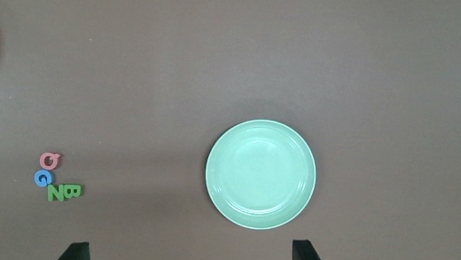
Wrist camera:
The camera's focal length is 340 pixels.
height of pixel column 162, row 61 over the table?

0 mm

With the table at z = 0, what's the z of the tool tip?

473 mm

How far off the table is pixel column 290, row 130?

19 mm

